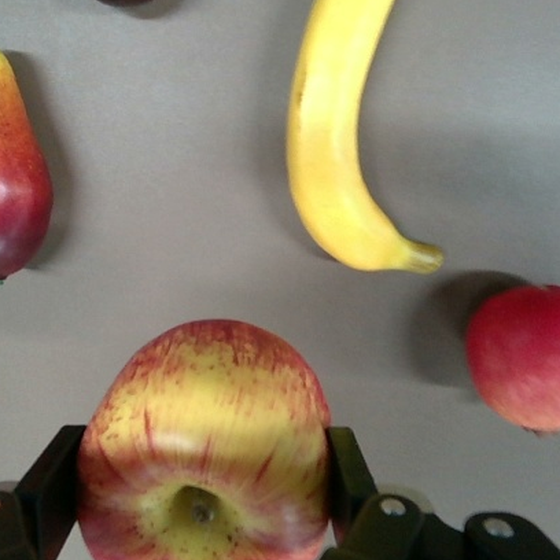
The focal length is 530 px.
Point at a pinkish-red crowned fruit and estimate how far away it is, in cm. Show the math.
Location: (544, 347)
Opposite edges: (546, 286), (546, 433)
Apparent size = 433 - 286 = 147 px
Physical size ≈ 7.8 cm
Distance from the camera = focal length × physical size / apparent size = 530 × 7.8 / 147 = 28.1 cm
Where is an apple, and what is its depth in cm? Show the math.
Location: (205, 453)
Opposite edges: (78, 453), (327, 453)
Apparent size = 327 - 78 = 249 px
Physical size ≈ 6.4 cm
Distance from the camera = focal length × physical size / apparent size = 530 × 6.4 / 249 = 13.6 cm
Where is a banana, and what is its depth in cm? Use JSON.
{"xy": [342, 217], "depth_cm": 27.8}
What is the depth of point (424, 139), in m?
0.300
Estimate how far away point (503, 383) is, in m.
0.274
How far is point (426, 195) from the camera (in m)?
0.309
